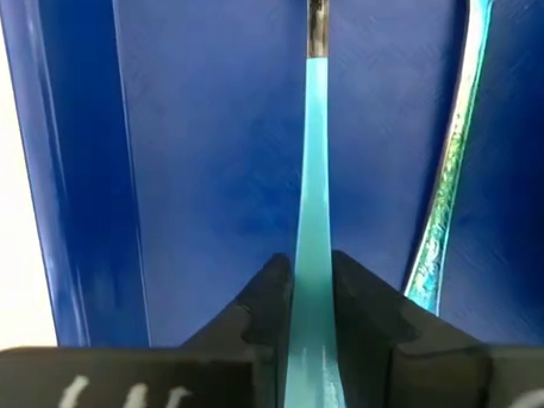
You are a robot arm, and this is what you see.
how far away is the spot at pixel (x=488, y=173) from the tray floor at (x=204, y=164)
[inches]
Around 3.4 in.
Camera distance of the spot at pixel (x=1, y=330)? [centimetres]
Around 13.5 cm.
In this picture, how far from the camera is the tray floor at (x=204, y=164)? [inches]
Around 4.8 in.
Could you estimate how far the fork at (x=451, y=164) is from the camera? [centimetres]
Around 11.7 cm.
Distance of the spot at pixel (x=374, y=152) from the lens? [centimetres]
Around 12.0 cm.
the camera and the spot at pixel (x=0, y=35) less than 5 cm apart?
No.
